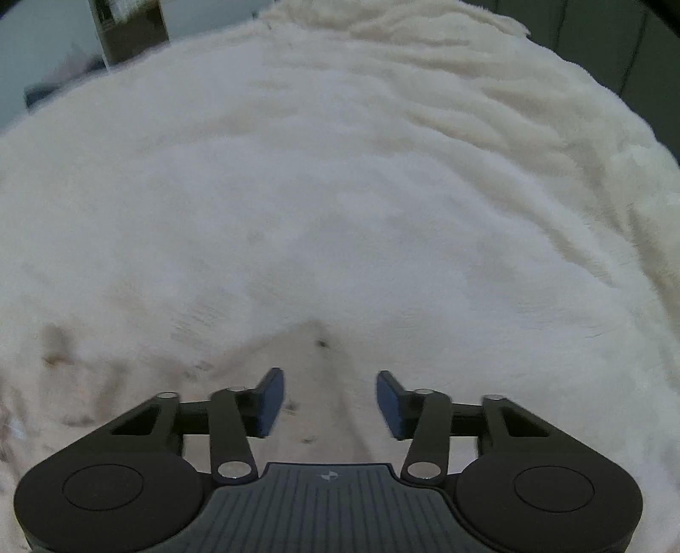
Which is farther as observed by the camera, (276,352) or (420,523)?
(276,352)

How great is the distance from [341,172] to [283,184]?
0.06m

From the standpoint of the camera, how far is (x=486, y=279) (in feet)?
0.78

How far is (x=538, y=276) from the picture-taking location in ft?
0.79

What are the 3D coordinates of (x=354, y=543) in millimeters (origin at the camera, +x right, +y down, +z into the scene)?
(3, 41, 41)

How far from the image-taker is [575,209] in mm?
269

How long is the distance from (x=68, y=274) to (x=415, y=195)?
37.2cm

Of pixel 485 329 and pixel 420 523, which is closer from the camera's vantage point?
pixel 420 523

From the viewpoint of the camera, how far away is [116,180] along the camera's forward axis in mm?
317

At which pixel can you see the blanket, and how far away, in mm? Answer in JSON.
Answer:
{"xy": [340, 192], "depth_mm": 286}

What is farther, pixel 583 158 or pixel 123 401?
pixel 583 158

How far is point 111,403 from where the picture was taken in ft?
0.65

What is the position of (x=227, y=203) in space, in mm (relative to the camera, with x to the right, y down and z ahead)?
(-103, -91, 289)

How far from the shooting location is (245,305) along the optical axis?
0.24m

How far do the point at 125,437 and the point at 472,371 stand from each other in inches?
8.21

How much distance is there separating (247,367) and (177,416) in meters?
0.14

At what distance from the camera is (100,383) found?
0.21 meters

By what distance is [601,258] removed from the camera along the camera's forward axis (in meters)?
0.25
